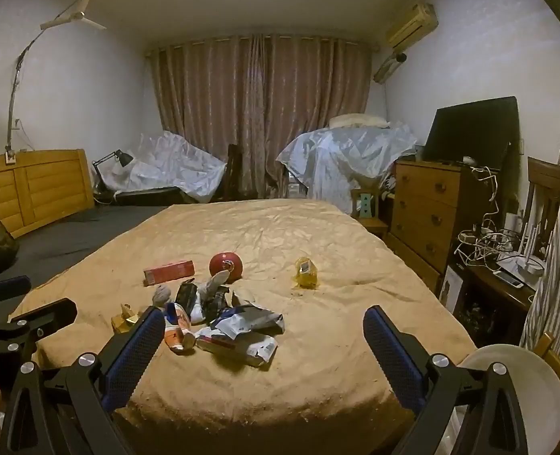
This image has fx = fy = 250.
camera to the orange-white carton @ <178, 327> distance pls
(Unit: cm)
around 33.5 cm
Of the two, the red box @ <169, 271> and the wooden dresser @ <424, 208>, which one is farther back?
the wooden dresser
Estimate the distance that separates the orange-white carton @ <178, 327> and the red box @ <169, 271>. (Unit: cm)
around 23.2 cm
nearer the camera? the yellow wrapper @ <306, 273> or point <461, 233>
the yellow wrapper @ <306, 273>
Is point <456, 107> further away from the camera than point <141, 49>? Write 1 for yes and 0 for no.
0
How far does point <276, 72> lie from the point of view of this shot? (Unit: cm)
around 235.8 cm
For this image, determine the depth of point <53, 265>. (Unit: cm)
around 58.3 cm
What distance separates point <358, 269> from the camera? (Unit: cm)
around 62.2 cm
